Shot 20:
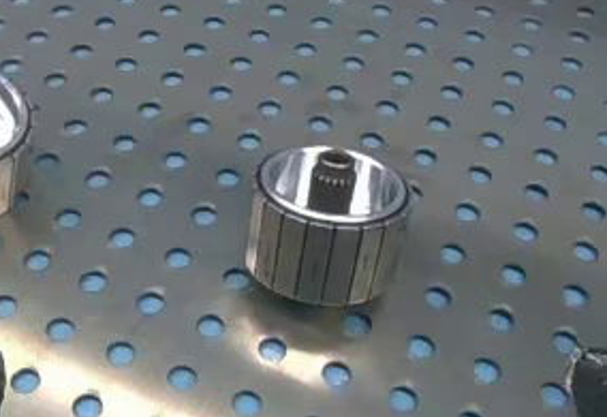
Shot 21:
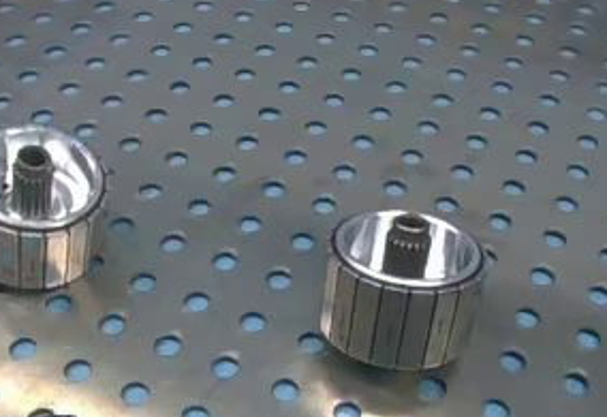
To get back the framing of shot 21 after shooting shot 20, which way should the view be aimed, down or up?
up
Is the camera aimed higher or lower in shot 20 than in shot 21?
lower
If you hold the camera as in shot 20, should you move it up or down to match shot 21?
up
